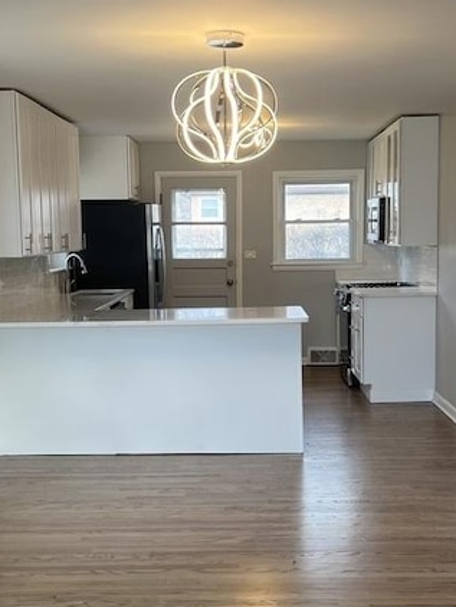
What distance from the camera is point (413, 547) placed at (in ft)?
12.3

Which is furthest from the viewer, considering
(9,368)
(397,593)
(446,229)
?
(446,229)

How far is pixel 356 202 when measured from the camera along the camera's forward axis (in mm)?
8664

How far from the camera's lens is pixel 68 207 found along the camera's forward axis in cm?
646

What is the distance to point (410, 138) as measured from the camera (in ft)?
21.8

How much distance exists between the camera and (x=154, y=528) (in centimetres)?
404

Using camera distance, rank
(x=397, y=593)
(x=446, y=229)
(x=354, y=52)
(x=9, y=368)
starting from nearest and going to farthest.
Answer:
(x=397, y=593) < (x=354, y=52) < (x=9, y=368) < (x=446, y=229)

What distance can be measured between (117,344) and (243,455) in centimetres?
107

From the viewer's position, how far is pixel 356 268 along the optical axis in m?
8.67

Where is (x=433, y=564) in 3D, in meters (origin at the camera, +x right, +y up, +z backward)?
(0.88, -1.12, -3.54)

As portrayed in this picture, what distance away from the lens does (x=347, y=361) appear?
8275 mm

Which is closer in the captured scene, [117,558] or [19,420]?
[117,558]

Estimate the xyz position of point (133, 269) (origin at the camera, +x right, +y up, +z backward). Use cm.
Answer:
(-85, 30, -755)

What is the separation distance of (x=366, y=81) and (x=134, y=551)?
3.13 metres

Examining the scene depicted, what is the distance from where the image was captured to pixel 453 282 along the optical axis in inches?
247

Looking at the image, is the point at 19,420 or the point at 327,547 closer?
the point at 327,547

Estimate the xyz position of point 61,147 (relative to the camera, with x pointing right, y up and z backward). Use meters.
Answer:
(-1.24, 1.16, -6.35)

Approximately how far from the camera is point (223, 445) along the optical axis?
538cm

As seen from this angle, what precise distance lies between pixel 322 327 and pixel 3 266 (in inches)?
151

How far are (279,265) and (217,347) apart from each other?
3.48 meters

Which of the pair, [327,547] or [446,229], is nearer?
[327,547]

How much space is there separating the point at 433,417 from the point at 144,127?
3.44 metres

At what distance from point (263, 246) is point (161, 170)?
130cm
